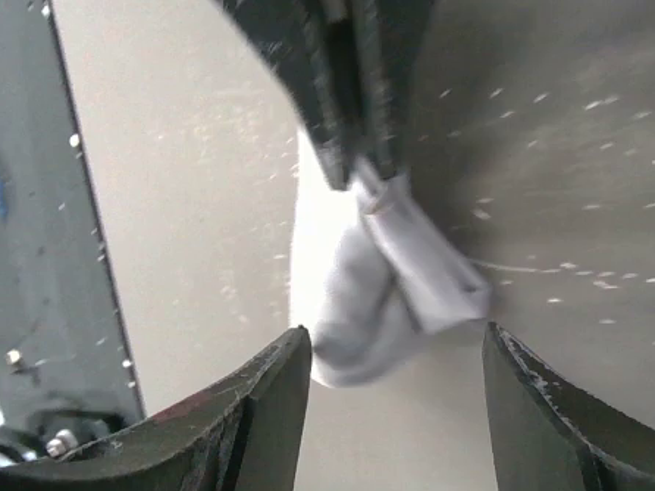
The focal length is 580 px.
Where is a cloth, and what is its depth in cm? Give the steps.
Position in the image: (379, 281)
Edge pixels: (298, 153), (412, 352)
Apparent size = √((412 - 298)² + (352 - 153)²) = 229 px
Real size ≈ 6.8 cm
Depth = focal length · real size / apparent size = 580 · 6.8 / 229 = 17.2 cm
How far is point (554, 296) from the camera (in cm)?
16.8
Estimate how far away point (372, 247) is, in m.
0.153
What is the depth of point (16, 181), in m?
0.265
